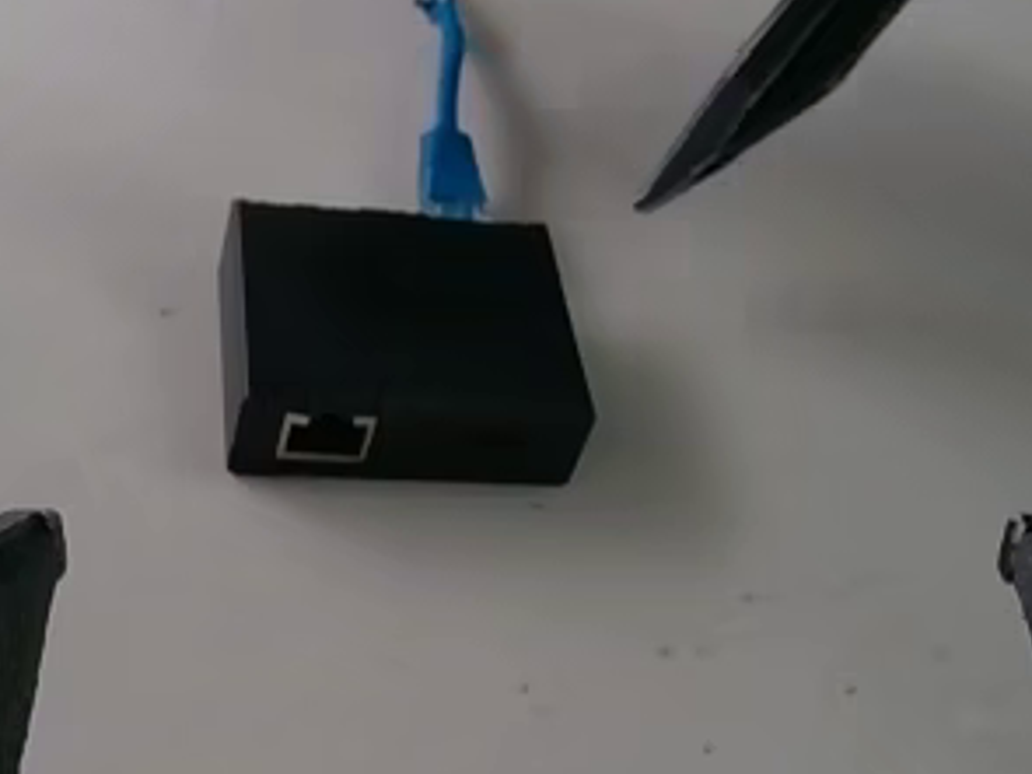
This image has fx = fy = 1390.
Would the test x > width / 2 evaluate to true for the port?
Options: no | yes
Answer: no
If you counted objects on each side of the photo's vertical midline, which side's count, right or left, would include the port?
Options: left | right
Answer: left
